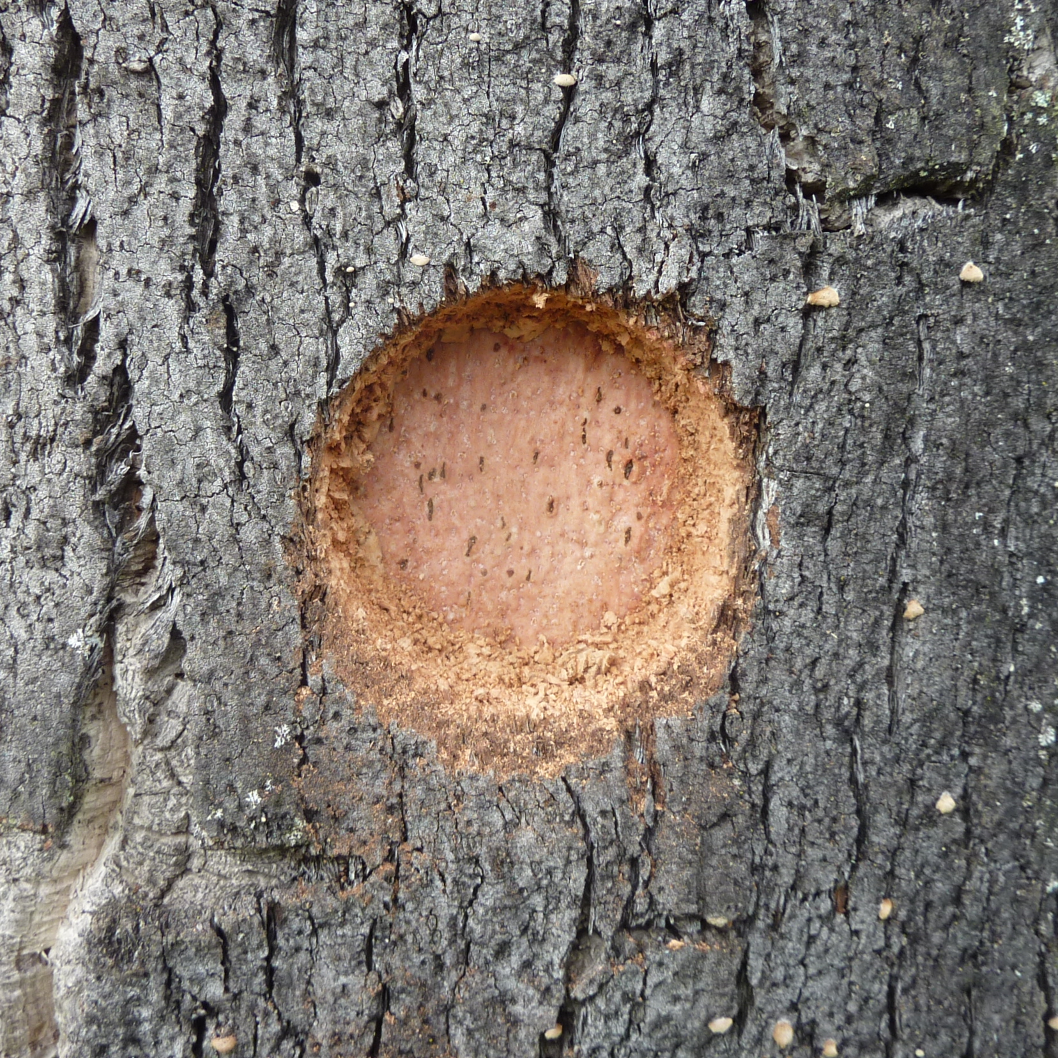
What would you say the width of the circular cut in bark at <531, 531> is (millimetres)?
Roughly 96 millimetres.
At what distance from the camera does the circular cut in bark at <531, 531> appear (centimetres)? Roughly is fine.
Roughly 30 centimetres.
